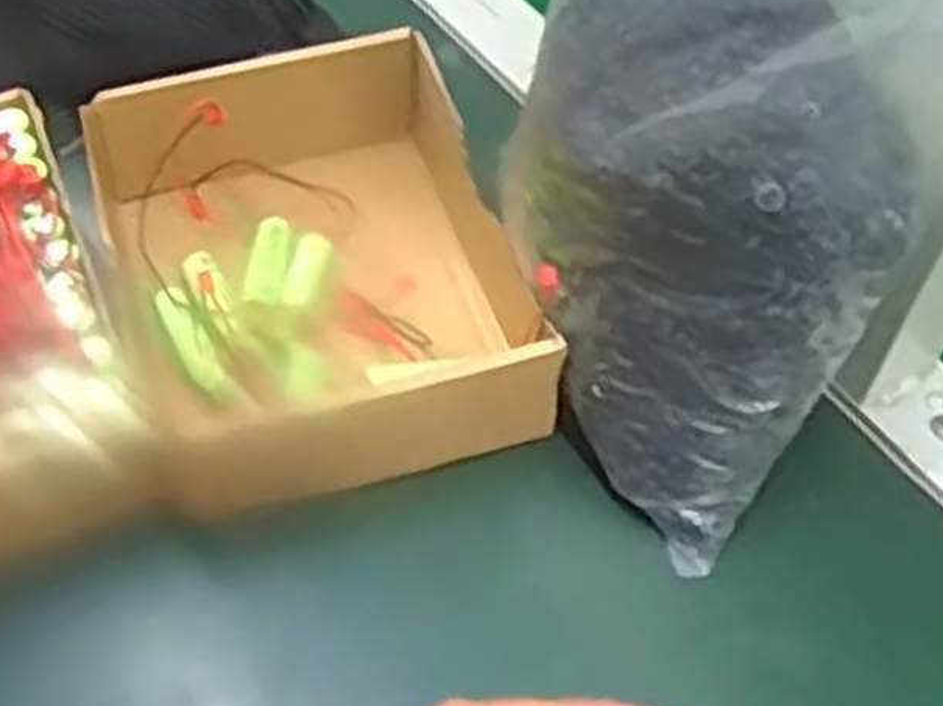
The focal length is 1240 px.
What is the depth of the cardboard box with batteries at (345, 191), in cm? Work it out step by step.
Endpoints: (274, 58), (376, 485)
True size ~ 15.9 cm
Apparent size = sqrt((376 - 274)**2 + (485 - 58)**2) = 439 px
Depth = focal length * true size / apparent size = 1240 * 15.9 / 439 = 44.9 cm
